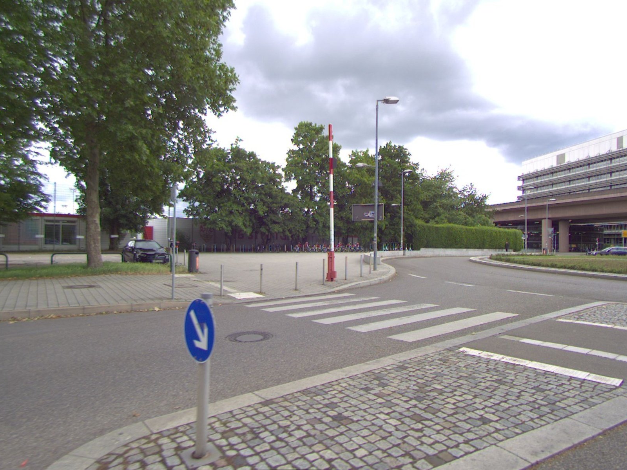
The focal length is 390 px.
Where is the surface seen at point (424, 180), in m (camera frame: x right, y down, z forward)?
(19.77, -9.28, 69.31)

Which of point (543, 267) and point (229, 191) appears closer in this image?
point (543, 267)

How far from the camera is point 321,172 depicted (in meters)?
47.1

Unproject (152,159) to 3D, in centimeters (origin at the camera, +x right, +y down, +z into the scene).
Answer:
(-639, -287, 1517)

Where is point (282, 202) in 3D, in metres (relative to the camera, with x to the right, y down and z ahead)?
(-3.49, -3.44, 42.94)

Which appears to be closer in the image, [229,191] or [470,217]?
[229,191]

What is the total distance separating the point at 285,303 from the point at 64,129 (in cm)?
1032

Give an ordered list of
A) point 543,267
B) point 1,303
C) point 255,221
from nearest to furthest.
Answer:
point 1,303 → point 543,267 → point 255,221

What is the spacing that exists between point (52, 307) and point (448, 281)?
497 inches

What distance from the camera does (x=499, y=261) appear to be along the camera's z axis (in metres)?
23.2

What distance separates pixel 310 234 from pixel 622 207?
64467mm

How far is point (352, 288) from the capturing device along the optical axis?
42.2 feet

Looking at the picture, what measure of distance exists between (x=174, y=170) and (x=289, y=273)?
648cm

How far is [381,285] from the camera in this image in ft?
44.7

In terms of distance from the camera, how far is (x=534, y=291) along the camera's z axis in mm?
12007

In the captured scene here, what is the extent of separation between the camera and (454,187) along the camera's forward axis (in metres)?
69.6

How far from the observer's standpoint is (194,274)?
51.1 ft

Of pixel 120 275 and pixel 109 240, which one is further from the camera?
pixel 109 240

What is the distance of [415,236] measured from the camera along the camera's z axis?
55995 mm

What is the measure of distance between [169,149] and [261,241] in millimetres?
25383

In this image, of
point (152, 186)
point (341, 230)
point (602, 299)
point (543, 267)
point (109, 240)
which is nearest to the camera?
point (602, 299)

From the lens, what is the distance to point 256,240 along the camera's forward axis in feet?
153

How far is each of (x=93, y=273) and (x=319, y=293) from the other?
29.7 ft
